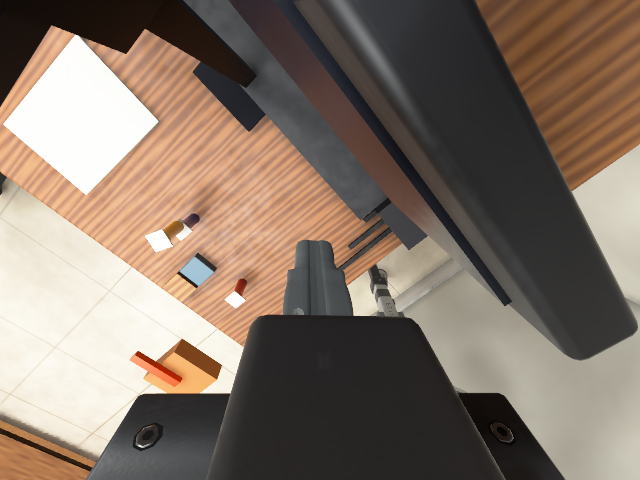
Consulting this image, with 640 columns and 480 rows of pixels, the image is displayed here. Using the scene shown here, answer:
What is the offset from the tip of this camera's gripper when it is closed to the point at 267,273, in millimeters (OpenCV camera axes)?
(-130, 78, 518)

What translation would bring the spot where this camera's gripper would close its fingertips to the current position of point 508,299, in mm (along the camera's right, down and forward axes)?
(137, 34, 22)

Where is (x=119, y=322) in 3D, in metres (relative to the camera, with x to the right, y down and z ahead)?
(-1.206, 0.496, 1.620)

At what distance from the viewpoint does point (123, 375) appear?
5.868 ft

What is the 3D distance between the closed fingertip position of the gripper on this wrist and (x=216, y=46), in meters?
0.275

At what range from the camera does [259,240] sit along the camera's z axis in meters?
0.650

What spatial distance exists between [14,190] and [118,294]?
26.77 inches

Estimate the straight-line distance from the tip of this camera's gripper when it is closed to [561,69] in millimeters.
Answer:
276

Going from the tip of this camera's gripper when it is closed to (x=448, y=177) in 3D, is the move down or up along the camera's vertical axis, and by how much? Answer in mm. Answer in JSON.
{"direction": "up", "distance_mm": 35}

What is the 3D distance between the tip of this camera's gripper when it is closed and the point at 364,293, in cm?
150.1

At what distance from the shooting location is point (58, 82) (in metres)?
0.502

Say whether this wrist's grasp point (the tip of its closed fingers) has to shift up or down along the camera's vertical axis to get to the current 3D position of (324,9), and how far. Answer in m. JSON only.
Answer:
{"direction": "up", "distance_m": 0.089}

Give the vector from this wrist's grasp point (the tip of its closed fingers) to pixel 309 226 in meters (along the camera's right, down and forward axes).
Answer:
(-0.021, -0.040, 0.473)

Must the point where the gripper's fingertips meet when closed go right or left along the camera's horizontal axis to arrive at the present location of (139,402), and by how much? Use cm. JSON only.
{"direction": "left", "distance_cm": 3.3}

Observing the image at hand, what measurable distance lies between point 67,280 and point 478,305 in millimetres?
2145

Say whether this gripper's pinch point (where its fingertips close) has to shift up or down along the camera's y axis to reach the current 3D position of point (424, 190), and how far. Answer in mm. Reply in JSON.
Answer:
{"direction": "up", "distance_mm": 36}

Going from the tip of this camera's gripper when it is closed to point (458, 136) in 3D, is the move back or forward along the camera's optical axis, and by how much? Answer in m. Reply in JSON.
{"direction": "back", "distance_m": 0.061}

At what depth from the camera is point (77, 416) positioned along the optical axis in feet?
6.313

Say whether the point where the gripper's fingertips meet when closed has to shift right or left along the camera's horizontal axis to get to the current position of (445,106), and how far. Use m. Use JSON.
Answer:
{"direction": "right", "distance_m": 0.052}

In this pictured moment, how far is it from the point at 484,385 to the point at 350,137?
1.125 meters
